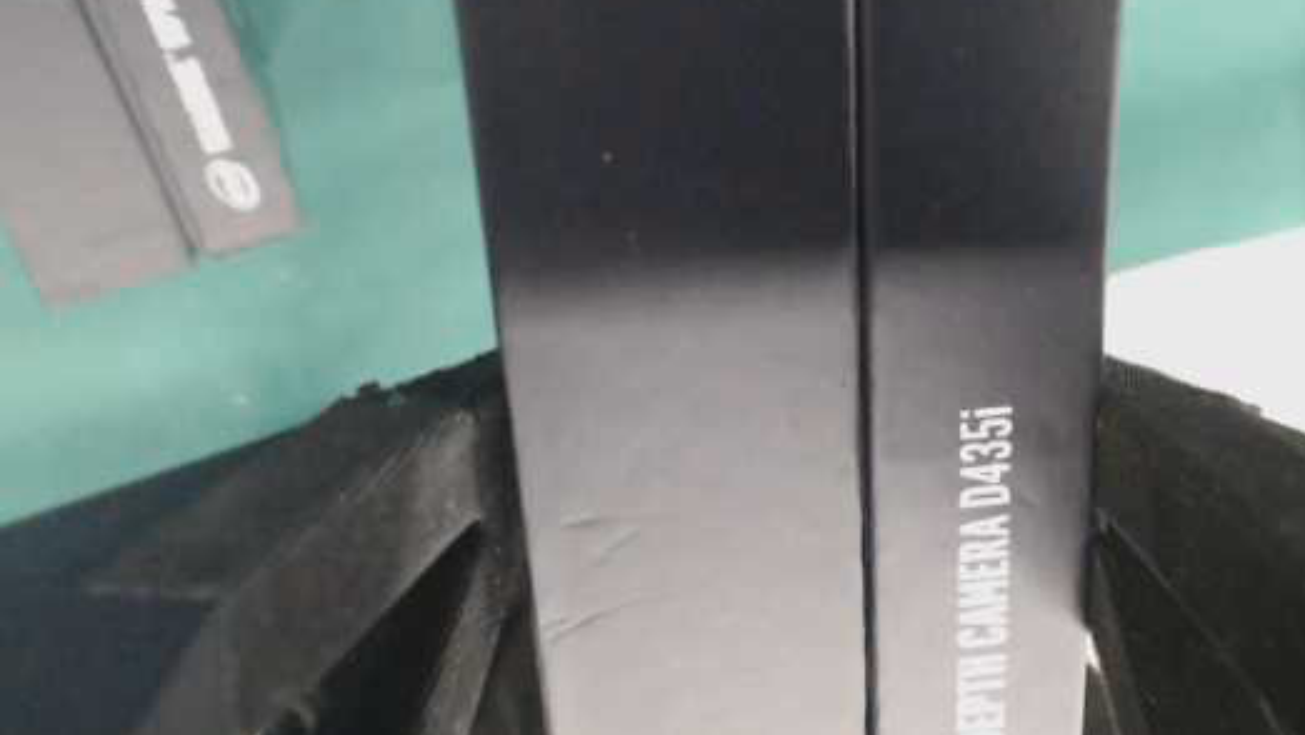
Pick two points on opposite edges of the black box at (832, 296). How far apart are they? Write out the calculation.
True size ≈ 5.0 cm
Opposite edges: (496, 296), (1103, 296)
Size in pixels = 1103 - 496 = 607 px
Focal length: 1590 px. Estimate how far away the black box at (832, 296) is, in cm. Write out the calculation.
Distance from the camera = focal length × true size / size in pixels = 1590 × 5.0 / 607 = 13.1 cm
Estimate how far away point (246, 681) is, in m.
0.10
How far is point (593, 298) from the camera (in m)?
0.13
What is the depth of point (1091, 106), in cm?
12.6
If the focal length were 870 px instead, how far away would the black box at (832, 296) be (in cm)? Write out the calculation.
Distance from the camera = focal length × true size / size in pixels = 870 × 5.0 / 607 = 7.2 cm
